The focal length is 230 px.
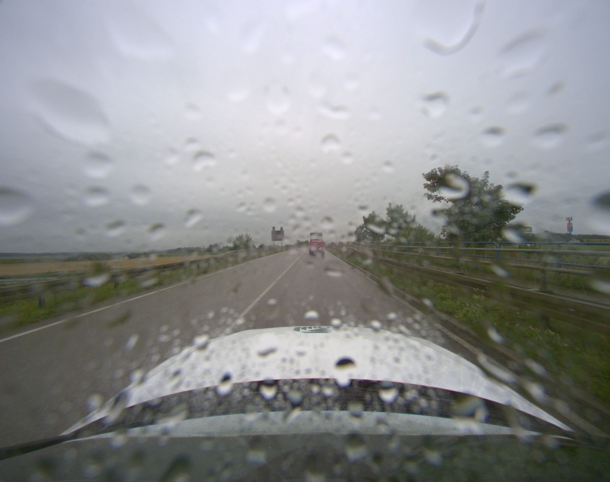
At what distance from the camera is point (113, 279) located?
6860 millimetres

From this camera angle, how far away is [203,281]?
30.0 ft

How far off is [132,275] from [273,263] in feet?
30.6

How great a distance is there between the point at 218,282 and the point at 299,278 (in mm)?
3132

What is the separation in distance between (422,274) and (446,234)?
1104cm

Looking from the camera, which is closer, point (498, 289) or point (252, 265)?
point (498, 289)

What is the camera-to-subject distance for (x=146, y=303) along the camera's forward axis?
5790 millimetres

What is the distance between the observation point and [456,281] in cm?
497

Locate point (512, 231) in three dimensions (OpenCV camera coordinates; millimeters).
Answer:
(12213, -480, 13740)

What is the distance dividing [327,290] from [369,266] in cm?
539

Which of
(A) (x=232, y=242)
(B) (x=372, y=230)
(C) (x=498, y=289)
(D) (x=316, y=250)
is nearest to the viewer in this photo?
(C) (x=498, y=289)

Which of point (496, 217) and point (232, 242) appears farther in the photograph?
point (232, 242)

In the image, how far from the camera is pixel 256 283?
8.49 m

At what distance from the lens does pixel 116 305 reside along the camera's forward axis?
5677 millimetres

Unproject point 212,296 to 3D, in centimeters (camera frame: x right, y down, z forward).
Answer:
(-273, 158, 644)

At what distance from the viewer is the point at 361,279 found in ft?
29.3

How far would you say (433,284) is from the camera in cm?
651

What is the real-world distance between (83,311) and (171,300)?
1779 millimetres

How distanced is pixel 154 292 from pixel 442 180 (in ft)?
52.8

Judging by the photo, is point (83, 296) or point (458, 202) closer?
point (83, 296)

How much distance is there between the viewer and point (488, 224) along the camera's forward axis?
532 inches

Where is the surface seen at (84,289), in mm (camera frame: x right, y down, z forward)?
(-6293, 1382, 6381)

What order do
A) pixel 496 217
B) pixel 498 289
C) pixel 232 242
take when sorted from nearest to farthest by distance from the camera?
pixel 498 289 < pixel 496 217 < pixel 232 242
